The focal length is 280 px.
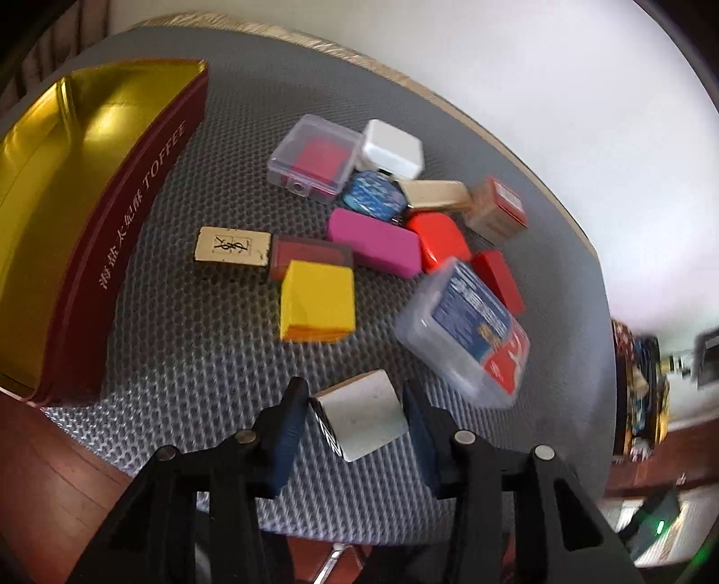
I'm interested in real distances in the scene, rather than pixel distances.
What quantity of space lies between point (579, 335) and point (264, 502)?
16.08 inches

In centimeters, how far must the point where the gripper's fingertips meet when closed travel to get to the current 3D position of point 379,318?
4.3

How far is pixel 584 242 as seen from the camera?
44.0 cm

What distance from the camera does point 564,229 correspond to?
381 mm

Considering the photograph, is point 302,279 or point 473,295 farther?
point 473,295

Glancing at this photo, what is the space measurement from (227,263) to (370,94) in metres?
0.276

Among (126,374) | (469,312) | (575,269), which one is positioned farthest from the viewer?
(575,269)

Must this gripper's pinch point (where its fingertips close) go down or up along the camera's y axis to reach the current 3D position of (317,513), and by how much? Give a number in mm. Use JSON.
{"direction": "down", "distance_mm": 69}

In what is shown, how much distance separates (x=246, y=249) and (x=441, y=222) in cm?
13.2

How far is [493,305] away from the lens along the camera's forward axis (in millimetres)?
165

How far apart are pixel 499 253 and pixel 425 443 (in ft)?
0.648

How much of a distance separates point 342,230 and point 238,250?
6.0 cm

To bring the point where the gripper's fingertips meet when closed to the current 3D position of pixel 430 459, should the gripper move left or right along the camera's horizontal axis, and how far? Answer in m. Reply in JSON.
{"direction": "right", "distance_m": 0.023}

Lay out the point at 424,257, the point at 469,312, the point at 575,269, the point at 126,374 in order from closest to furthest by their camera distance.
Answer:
the point at 126,374 → the point at 469,312 → the point at 424,257 → the point at 575,269

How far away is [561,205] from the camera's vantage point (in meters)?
0.464

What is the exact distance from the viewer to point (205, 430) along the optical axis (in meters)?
0.102

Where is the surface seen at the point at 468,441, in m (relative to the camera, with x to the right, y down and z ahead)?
(0.033, 0.039, 0.070)

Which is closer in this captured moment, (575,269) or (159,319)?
(159,319)

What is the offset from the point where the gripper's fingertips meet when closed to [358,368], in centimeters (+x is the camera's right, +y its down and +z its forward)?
(0.2, -0.3, 1.3)

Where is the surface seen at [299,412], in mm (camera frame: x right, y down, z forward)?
(-21, 39, 97)

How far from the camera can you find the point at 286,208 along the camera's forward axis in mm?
156

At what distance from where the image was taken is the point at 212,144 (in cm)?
14.9

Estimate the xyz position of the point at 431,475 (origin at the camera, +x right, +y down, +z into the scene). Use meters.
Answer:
(0.022, 0.048, 0.067)

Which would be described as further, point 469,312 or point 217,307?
point 469,312

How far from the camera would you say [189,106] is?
110mm

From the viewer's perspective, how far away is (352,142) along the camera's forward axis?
17.2 centimetres

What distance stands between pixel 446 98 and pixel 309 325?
0.483m
